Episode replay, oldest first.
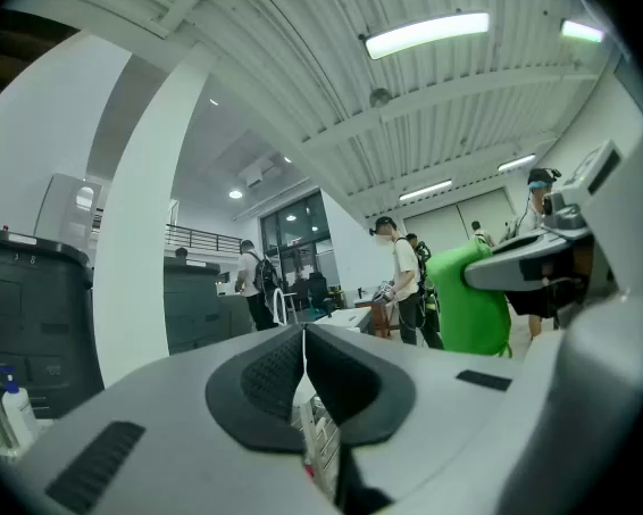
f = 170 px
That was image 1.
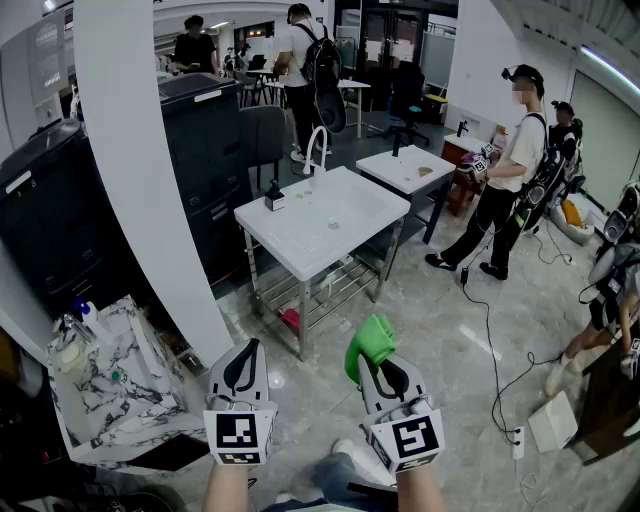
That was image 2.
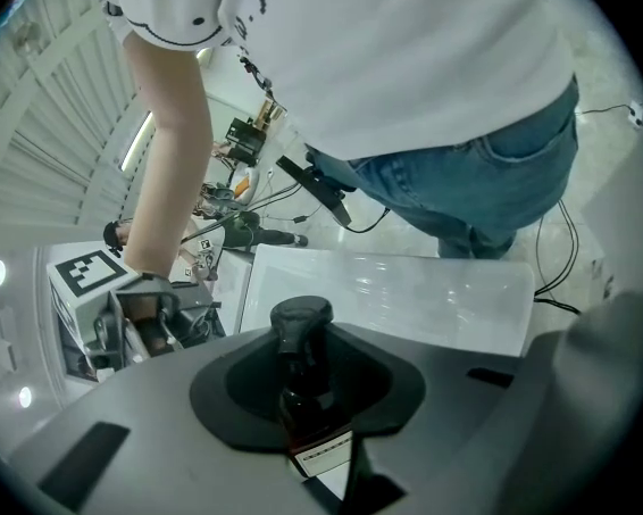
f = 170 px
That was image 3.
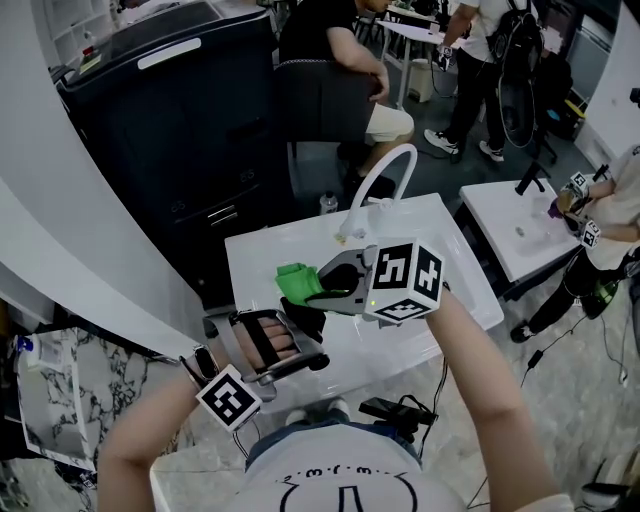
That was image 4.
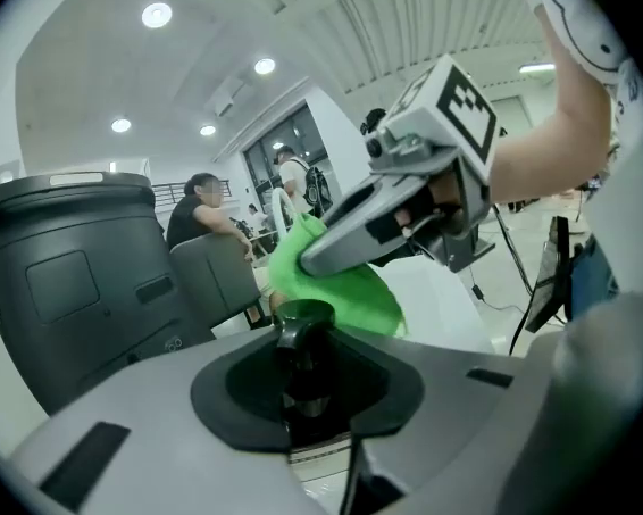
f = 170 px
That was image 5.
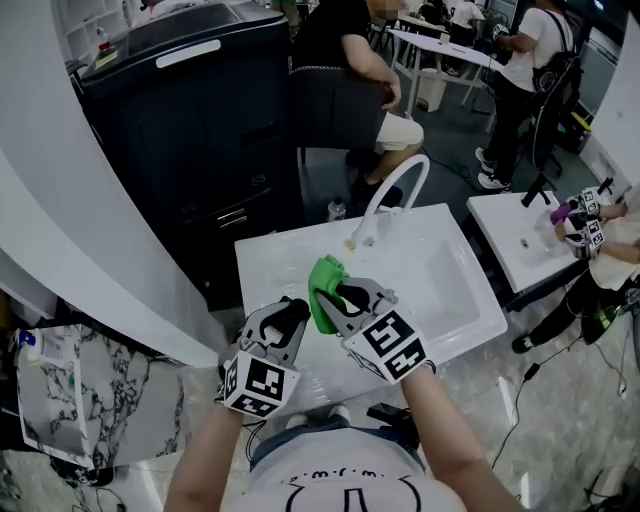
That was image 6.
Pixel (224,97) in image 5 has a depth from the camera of 9 feet.
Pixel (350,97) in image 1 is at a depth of 4 feet.
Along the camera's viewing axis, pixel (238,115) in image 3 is 11 feet out.
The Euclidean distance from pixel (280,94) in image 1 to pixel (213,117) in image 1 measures 10 feet.
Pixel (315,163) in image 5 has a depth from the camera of 16 feet.
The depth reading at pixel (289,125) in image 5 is 15 feet.
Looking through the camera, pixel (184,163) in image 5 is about 13 feet away.
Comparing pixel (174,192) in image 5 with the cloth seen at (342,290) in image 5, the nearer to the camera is the cloth seen at (342,290) in image 5.
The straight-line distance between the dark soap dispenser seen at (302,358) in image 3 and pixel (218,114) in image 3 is 18 feet.
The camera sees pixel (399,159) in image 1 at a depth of 9 feet.
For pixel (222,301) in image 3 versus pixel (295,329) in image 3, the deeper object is pixel (222,301) in image 3.
